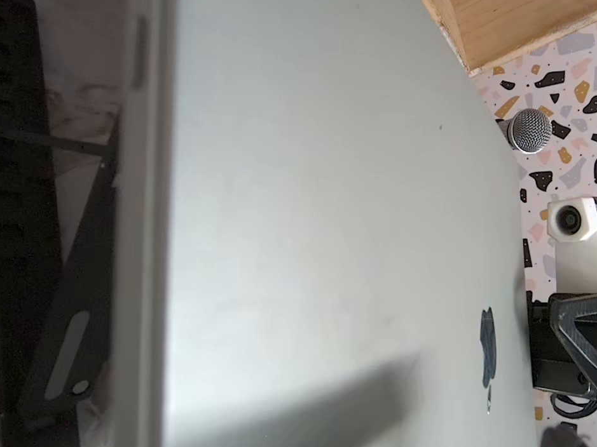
Tell me the distance from the viewpoint to the black stand at (22, 239). Report lengths in millimetres. Approximately 274 mm
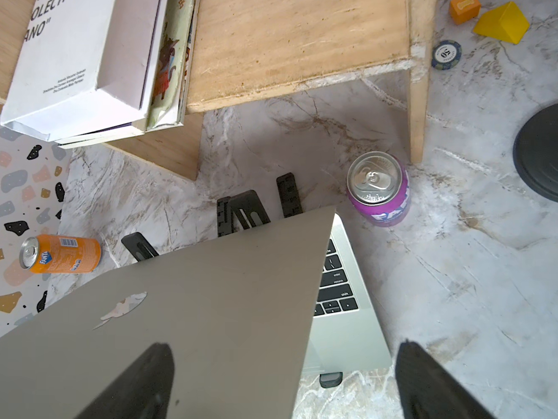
Tell me the distance from the viewpoint to the spot at pixel (218, 230). Report lengths in millimetres. Approximately 486 mm
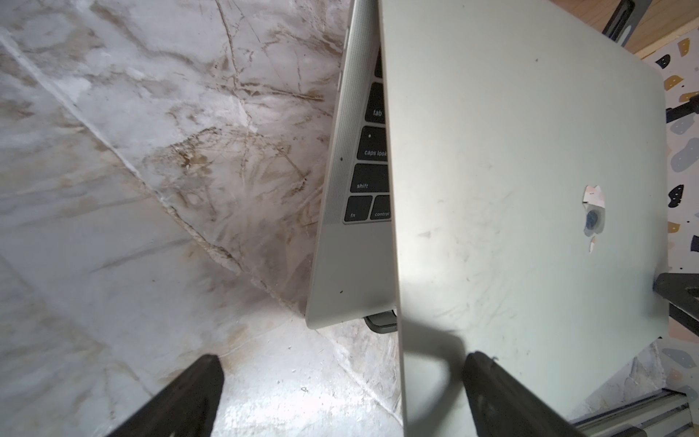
Tell me the distance from the viewpoint to the laptop at (351, 272). Report lengths in millimetres. Approximately 182 mm
